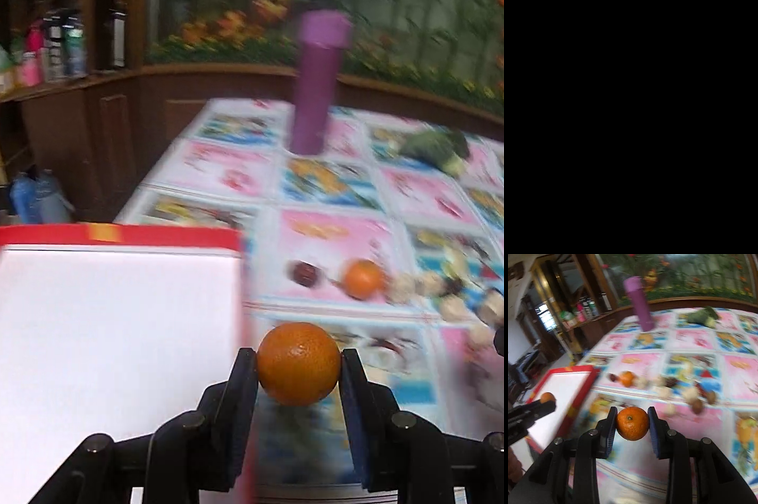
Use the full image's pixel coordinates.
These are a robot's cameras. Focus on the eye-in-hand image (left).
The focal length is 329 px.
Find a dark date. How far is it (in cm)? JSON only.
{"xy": [302, 273], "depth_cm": 28.1}
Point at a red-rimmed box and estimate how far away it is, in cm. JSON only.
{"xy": [99, 232], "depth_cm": 24.9}
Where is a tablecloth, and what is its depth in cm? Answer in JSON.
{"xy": [439, 200], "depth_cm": 43.6}
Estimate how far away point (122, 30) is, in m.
1.01
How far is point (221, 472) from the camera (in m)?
0.07
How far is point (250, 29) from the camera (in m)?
1.05
